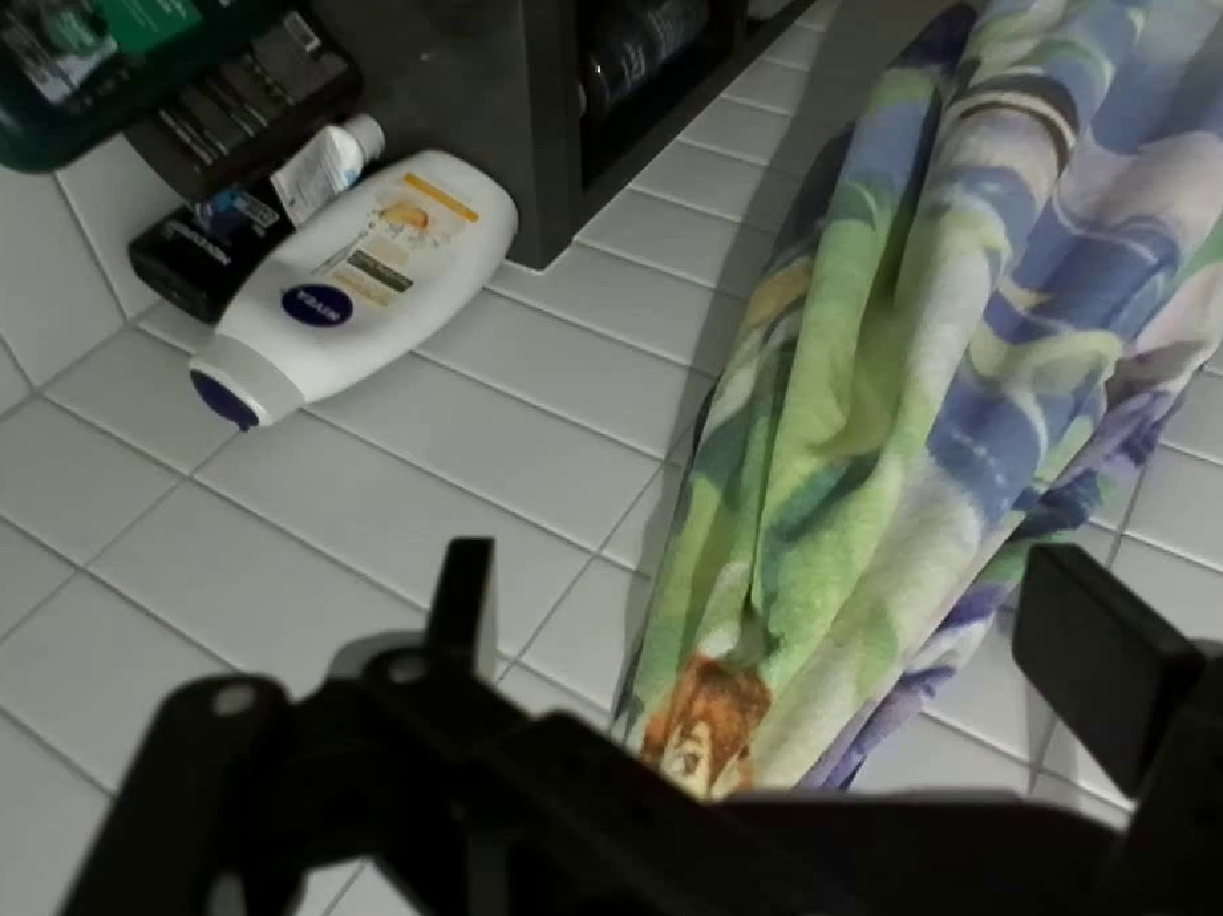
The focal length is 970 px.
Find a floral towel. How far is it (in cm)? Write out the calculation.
Pixel: (1019, 303)
Opposite edges: (761, 280), (1147, 453)
Apparent size = sqrt((1147 - 761)^2 + (453 - 280)^2) = 423 px
Physical size ≈ 20.7 cm
Depth = focal length * physical size / apparent size = 970 * 20.7 / 423 = 47.5 cm
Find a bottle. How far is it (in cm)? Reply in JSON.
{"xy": [363, 283], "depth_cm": 58.3}
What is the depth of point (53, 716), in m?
0.471
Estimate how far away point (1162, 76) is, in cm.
59.5
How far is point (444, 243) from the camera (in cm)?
60.7
